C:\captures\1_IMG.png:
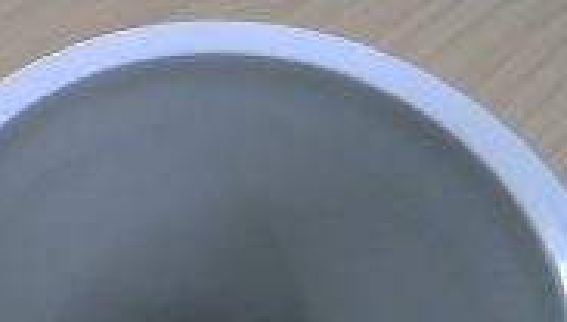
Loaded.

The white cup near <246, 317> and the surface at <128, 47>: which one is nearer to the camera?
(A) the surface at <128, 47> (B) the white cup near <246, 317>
(A) the surface at <128, 47>
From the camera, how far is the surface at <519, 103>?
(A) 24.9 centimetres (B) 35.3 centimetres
(A) 24.9 centimetres
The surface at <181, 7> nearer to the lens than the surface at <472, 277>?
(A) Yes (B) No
(B) No
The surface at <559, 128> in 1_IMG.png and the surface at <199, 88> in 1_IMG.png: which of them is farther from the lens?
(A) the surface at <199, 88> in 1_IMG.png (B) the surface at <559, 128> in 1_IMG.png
(B) the surface at <559, 128> in 1_IMG.png
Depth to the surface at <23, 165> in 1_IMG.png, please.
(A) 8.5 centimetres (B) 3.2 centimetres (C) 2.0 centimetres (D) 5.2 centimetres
(A) 8.5 centimetres
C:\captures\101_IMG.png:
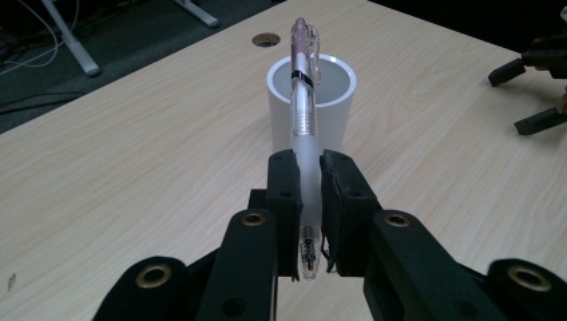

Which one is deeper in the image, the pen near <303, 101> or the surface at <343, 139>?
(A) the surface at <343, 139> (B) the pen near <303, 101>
(A) the surface at <343, 139>
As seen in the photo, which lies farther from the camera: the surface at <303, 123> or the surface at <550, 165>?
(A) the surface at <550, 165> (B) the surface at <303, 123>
(A) the surface at <550, 165>
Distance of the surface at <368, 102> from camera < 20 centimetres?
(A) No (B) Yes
(A) No
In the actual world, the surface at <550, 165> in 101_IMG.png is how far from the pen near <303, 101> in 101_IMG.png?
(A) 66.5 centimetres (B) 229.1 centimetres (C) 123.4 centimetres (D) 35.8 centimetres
(D) 35.8 centimetres
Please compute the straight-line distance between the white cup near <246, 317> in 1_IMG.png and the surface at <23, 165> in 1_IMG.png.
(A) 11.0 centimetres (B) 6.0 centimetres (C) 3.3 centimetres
(B) 6.0 centimetres
